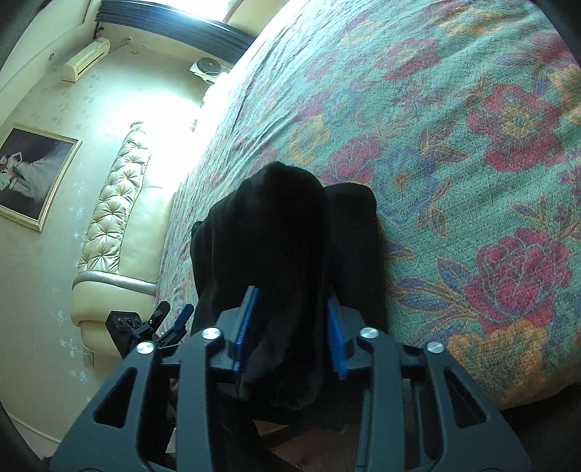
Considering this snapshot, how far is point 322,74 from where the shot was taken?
0.956ft

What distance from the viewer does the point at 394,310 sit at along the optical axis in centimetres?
13.8

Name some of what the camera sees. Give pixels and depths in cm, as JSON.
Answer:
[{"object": "tufted headboard", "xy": [116, 203], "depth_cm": 116.5}, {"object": "pants", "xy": [286, 232], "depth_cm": 13.3}, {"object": "bedspread", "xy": [453, 127], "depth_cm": 12.1}]

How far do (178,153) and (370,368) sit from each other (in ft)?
5.971

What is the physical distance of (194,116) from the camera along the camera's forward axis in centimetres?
167.6

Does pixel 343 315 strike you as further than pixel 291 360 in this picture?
No

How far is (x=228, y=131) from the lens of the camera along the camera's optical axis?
2.190 feet

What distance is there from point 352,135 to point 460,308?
188mm

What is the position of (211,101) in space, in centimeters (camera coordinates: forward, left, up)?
(146.9, 63.9, 105.7)

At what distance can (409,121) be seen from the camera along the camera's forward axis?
6.13 inches

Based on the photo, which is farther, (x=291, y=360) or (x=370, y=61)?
(x=370, y=61)

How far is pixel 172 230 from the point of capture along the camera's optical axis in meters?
1.122

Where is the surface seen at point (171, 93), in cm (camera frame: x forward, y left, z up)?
(185.8, 133.9, 158.1)

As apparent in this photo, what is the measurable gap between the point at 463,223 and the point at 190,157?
154.1cm

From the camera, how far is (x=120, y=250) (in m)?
1.077

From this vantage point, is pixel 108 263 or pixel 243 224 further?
pixel 108 263

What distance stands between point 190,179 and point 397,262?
1.138m

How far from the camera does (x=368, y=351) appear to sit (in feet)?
0.227
